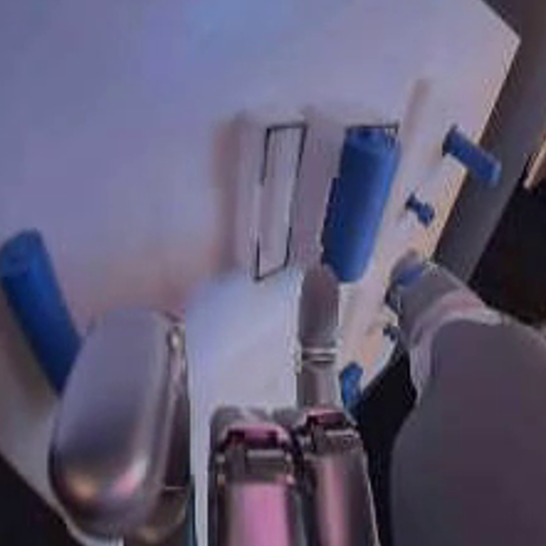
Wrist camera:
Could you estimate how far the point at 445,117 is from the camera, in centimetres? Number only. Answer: 21
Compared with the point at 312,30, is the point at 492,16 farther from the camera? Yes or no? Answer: Yes.
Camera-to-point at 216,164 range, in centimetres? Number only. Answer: 12
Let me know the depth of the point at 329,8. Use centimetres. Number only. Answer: 12
